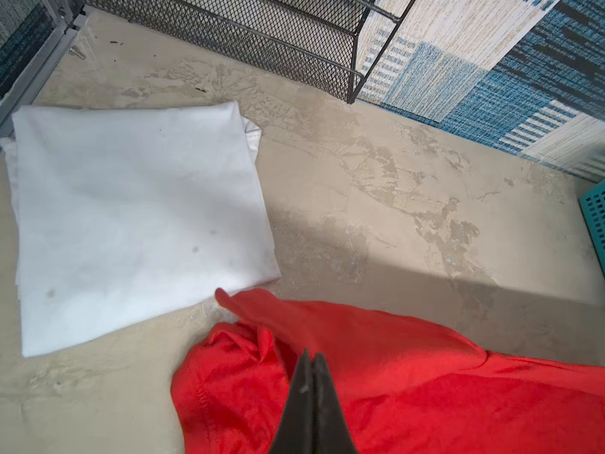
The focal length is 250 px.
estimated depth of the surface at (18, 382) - 226 mm.
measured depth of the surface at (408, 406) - 290 mm.
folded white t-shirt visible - Yes.
